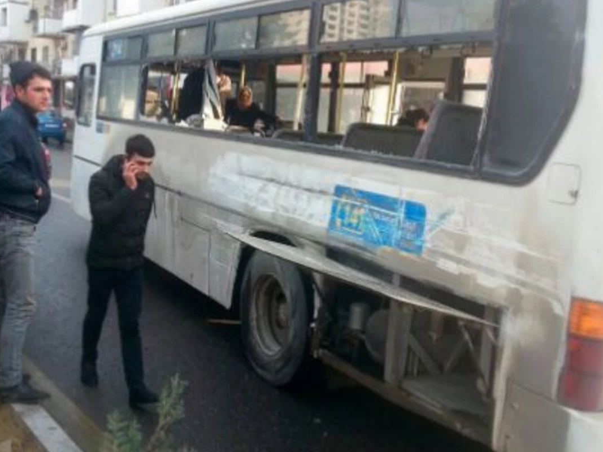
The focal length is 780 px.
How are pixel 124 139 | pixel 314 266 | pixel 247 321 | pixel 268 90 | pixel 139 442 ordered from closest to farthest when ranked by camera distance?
pixel 139 442, pixel 314 266, pixel 247 321, pixel 268 90, pixel 124 139

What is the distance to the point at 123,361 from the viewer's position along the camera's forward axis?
492 cm

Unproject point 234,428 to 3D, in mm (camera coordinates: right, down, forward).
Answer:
(-411, 1250, 4798)

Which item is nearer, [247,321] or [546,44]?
[546,44]

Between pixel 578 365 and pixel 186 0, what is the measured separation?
26.6 m

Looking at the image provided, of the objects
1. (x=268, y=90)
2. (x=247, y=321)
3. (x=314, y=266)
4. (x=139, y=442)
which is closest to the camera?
(x=139, y=442)

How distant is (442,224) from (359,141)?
48.9 inches

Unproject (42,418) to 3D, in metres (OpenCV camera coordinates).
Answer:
(-1.44, 1.07, 4.32)

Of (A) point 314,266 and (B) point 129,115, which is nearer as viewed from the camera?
(A) point 314,266

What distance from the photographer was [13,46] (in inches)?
2381

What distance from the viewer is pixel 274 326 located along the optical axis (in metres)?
5.67

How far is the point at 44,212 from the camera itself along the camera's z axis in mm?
4568

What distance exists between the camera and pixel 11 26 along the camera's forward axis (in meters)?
57.4

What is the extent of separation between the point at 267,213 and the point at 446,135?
166cm

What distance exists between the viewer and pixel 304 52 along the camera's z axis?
514 centimetres

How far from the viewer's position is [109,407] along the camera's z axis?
16.1 ft

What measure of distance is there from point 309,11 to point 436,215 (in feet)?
6.19

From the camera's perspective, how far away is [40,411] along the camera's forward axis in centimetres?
442

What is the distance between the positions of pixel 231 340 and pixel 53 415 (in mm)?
2174

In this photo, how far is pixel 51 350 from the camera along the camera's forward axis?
5.92m

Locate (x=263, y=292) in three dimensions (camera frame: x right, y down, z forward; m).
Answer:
(-0.28, 0.48, 5.67)

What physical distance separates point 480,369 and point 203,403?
2137 millimetres

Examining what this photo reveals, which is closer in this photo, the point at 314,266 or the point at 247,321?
the point at 314,266
